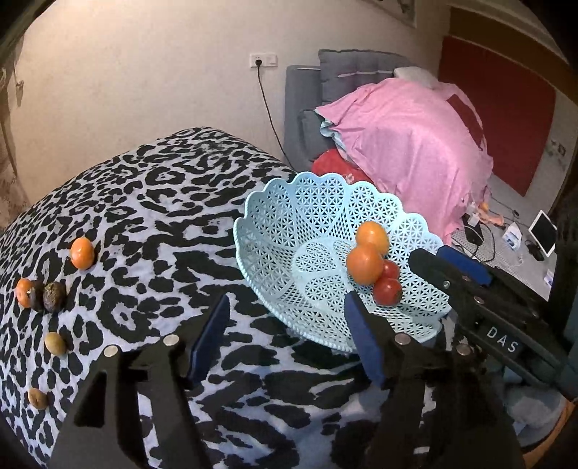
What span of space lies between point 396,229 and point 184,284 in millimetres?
251

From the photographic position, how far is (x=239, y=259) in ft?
0.49

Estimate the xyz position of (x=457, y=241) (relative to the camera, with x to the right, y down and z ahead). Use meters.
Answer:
(0.755, 0.015, 0.771)

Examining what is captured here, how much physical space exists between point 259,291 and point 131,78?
3.922 ft

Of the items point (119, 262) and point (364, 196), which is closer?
point (119, 262)

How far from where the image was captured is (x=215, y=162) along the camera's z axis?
36.5 cm

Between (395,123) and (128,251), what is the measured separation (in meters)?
1.08

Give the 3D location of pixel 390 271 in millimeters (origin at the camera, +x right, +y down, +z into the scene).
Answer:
(106, 34, 208)

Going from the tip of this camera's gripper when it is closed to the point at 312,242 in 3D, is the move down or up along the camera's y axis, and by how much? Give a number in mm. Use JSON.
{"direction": "up", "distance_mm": 30}

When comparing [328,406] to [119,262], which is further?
[119,262]

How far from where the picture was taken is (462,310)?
0.287ft

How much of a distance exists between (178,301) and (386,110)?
3.999 feet

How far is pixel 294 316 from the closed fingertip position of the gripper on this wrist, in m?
0.04

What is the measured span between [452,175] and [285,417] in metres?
0.95

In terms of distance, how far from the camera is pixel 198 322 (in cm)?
7.6

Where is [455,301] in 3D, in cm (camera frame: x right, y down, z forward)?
(9.9, 3.7, 9.9)

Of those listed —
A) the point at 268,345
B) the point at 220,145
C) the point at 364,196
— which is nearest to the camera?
the point at 268,345

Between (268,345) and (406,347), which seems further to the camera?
(268,345)

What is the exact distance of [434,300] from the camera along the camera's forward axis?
17.1 cm

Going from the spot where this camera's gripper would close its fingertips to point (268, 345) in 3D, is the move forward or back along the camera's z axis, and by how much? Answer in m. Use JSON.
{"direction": "forward", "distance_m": 0.041}

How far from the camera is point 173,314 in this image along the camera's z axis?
18.0 centimetres

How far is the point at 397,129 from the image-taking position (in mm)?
823

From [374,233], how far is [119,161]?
1.717 feet

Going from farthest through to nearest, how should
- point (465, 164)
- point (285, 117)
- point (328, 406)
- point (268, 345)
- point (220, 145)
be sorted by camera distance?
1. point (285, 117)
2. point (465, 164)
3. point (220, 145)
4. point (268, 345)
5. point (328, 406)

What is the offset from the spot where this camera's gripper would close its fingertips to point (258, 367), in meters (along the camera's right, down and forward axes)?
(-0.022, 0.070, 0.027)

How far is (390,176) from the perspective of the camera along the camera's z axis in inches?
36.07

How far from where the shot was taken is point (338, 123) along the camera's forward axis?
111.4cm
